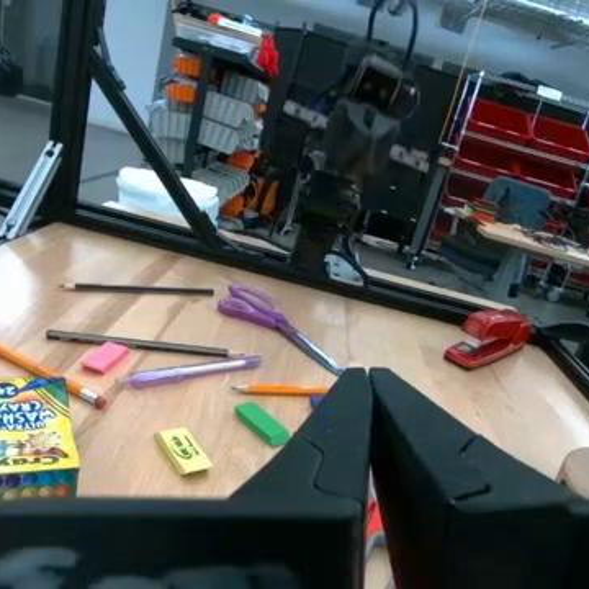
To make the centring error on the yellow-green crayon box seen at [4, 450] worse, should the camera be rotated right or left?
A) right
B) left
A)
In an upside-down mirrored copy of this picture, flipped only top to bottom, which half holds the pink eraser seen at [105, 357]: left or right?
A) right
B) left
B)
If the yellow-green crayon box seen at [4, 450] gets towed away from the middle of the image, which side goes last, left or right?
A) right
B) left
A)
